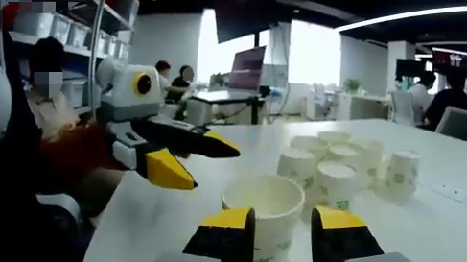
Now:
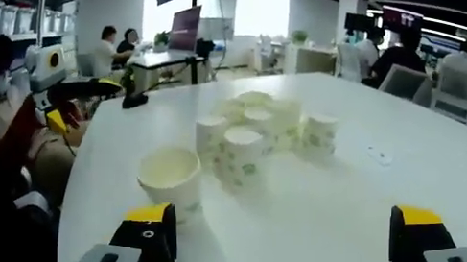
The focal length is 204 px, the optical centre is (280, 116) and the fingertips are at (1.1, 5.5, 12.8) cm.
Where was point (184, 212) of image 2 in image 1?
[274, 249]
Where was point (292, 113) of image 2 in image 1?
[375, 152]
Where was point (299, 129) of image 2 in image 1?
[380, 168]
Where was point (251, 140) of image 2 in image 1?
[346, 174]
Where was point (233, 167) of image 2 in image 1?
[326, 203]
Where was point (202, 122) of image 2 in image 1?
[287, 155]
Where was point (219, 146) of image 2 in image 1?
[305, 182]
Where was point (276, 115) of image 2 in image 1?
[361, 153]
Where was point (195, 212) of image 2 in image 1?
[284, 249]
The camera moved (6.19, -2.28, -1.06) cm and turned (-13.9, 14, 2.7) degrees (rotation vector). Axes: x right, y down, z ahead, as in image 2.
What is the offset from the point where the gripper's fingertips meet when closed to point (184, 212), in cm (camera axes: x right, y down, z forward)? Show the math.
Match in image 1: (274, 249)
Lens distortion: too large to triangulate
Depth by eye ~ 18.2 cm
Right of the camera ~ -10.3 cm
Down from the camera ~ 10.2 cm
From the fingertips = (right, down, depth) - fingertips = (-10.3, 10.2, 18.2) - (1.1, 5.5, 12.8) = (-11.4, 4.7, 5.4) cm
Between the fingers? no
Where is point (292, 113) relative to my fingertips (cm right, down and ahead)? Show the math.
Match in image 1: (375, 152)
Lens distortion: too large to triangulate
Depth by eye ~ 36.8 cm
Right of the camera = (x - centre x) * depth / focal length = (292 - 280) * 36.8 / 204 = 2.2 cm
Down from the camera = (y - centre y) * depth / focal length = (113 - 116) * 36.8 / 204 = -0.5 cm
From the fingertips = (right, down, depth) - fingertips = (2.2, -0.5, 36.8) - (1.1, 5.5, 12.8) = (1.1, -6.0, 24.0) cm
Between the fingers? no
